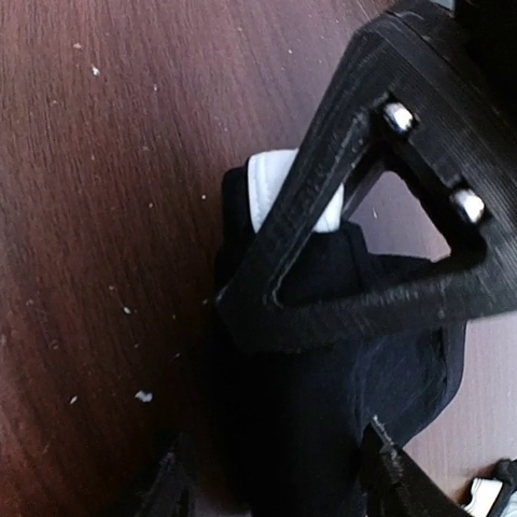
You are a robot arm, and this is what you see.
| the black fabric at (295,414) fingertip range | 0.017 m |
